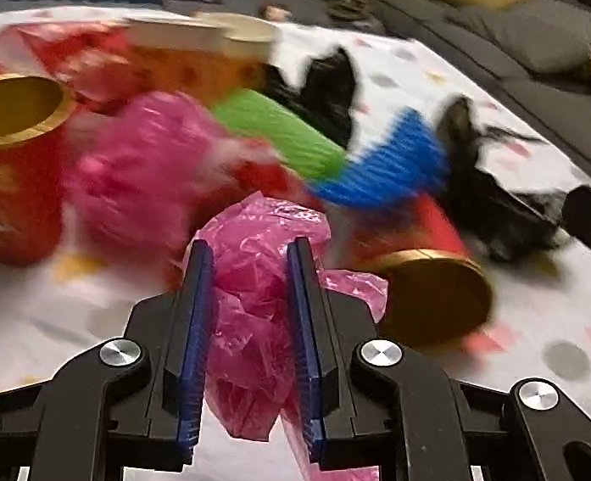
From where this photo was taken, how far away is the pink plastic bag at x=258, y=320?
11.5 centimetres
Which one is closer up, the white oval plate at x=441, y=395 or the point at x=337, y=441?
I'd need a view that shows the white oval plate, and this one doesn't.
If you stretched a string from the point at x=482, y=17 straight to the point at x=10, y=113, how long would it be?
217.7 centimetres
